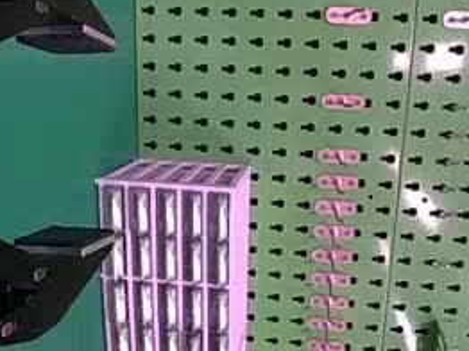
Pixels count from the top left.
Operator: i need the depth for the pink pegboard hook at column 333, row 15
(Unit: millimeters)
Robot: 669 mm.
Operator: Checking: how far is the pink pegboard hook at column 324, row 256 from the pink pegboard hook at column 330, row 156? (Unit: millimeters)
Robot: 199 mm.
